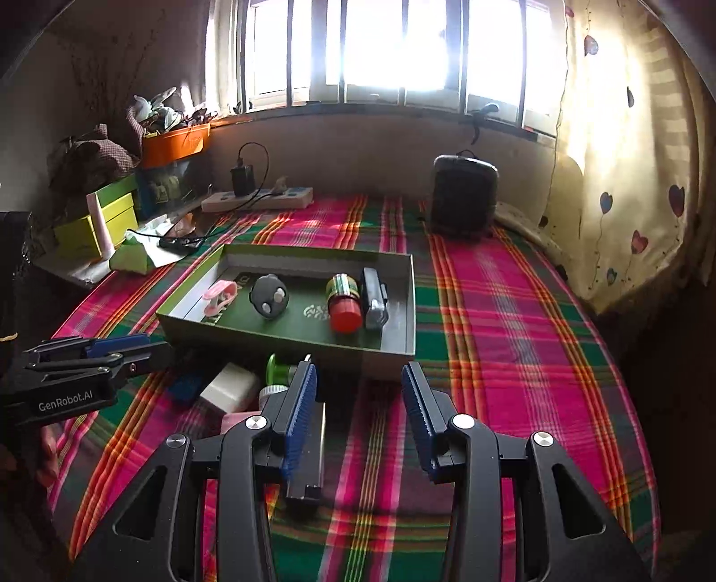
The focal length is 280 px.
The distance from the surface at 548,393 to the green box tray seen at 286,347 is 23.2 centimeters.
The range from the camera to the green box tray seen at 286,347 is 20.3 centimeters.
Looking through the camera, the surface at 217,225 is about 47.1 centimeters away.
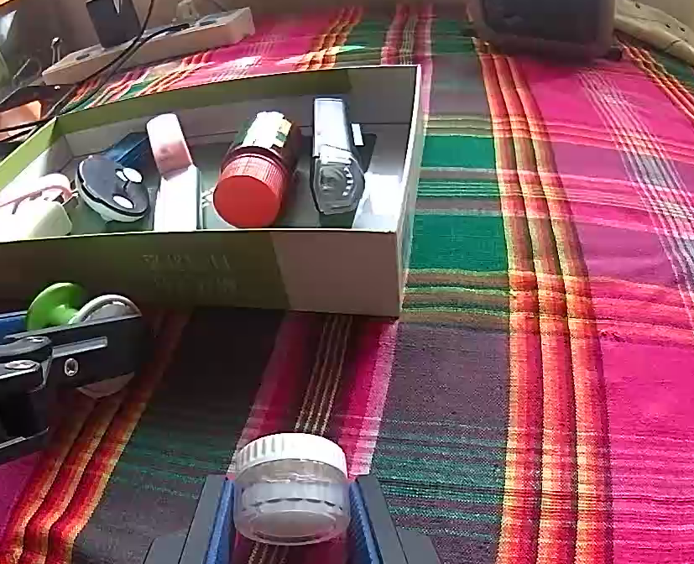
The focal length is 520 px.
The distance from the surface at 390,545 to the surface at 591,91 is 33.3 centimeters.
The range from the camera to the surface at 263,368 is 16.1 centimeters.
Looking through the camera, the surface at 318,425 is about 14.3 centimeters away.
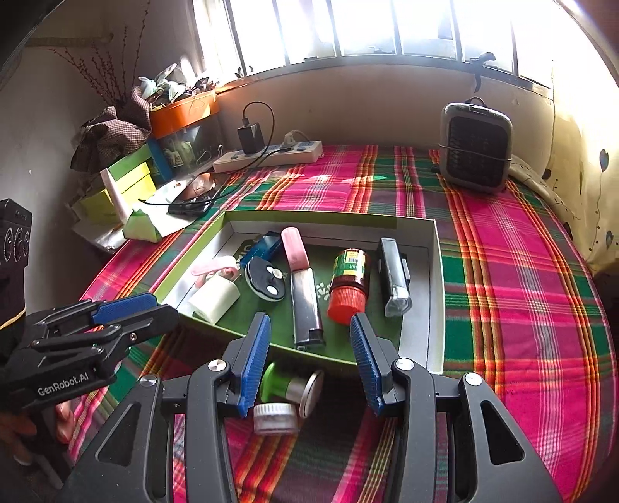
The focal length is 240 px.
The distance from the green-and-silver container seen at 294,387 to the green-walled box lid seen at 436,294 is 12.3 centimeters.
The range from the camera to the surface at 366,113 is 46.2 centimeters.
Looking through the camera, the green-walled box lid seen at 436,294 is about 16.2 centimeters away.
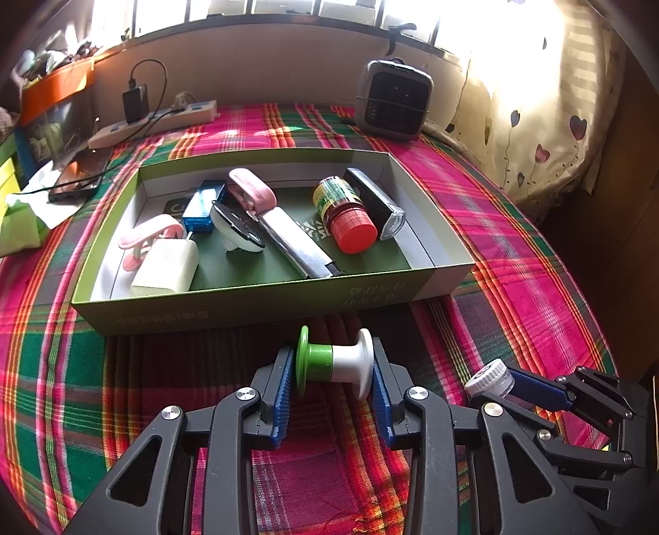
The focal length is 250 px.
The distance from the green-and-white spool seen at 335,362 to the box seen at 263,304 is 4.4 centimeters.
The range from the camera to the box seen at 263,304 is 11.9 centimeters.
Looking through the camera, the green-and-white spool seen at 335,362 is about 10.1 centimeters away.
